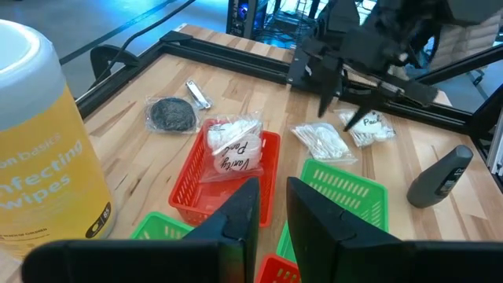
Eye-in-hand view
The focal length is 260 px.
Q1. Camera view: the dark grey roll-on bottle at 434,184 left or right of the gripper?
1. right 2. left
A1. 1.

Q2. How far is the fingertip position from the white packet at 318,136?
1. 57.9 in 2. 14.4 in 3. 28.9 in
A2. 2.

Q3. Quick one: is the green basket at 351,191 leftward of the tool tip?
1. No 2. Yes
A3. 1.

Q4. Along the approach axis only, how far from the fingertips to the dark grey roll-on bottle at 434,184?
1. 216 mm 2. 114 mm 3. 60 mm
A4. 1.

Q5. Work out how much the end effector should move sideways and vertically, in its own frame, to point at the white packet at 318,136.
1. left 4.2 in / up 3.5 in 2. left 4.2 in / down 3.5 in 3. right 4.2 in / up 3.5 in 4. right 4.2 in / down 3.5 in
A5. 4.

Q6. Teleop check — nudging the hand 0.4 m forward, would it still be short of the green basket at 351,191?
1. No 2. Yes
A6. 1.

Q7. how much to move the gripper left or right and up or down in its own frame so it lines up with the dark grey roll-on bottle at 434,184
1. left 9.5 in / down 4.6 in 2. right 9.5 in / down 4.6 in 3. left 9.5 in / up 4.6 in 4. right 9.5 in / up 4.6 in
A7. 2.

